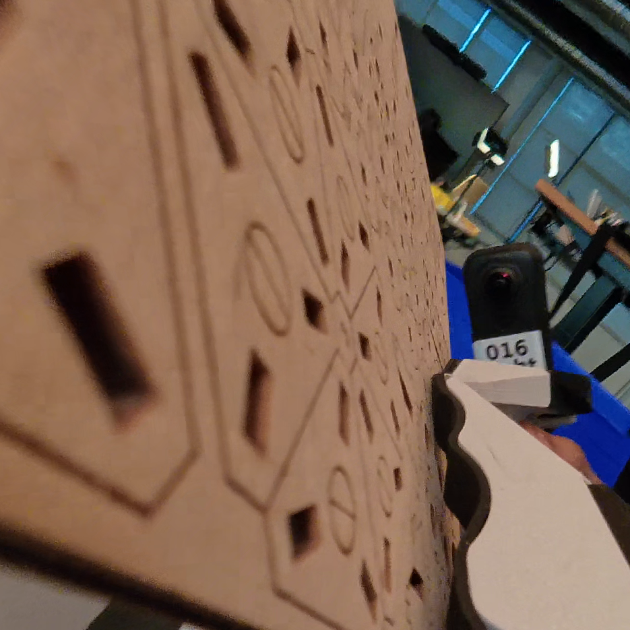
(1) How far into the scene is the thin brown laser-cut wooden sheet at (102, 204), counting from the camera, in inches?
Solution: Estimated at 1.5 inches.
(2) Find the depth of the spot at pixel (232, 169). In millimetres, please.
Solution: Roughly 53 millimetres from the viewpoint.
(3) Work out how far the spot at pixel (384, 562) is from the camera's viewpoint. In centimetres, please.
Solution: Roughly 6.7 centimetres from the viewpoint.
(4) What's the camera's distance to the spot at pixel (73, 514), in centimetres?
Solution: Close to 3.2 centimetres.
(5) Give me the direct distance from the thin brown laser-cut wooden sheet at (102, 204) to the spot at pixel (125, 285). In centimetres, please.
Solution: Estimated: 0.5 centimetres.
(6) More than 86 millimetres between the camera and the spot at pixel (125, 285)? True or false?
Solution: false
